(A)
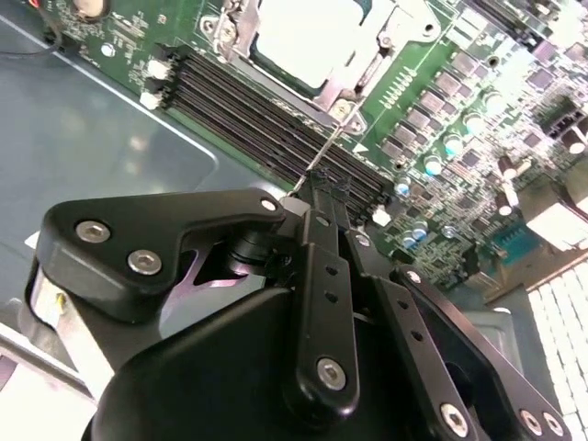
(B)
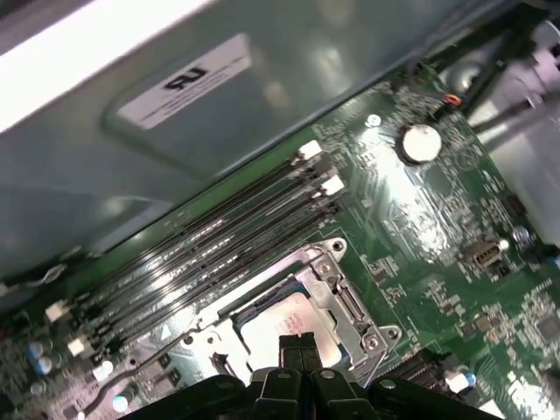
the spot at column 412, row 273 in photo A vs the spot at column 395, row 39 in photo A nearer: The spot at column 412, row 273 in photo A.
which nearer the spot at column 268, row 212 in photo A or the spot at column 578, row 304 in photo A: The spot at column 268, row 212 in photo A.
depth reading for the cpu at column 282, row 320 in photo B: 178 mm.
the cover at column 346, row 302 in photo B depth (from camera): 180 mm.
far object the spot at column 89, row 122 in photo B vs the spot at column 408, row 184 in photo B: The spot at column 408, row 184 in photo B.
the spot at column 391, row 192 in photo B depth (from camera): 186 mm.
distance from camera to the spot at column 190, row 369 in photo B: 185 mm.
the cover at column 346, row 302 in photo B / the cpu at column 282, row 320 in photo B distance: 35 mm.
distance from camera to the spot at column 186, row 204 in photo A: 93 mm.
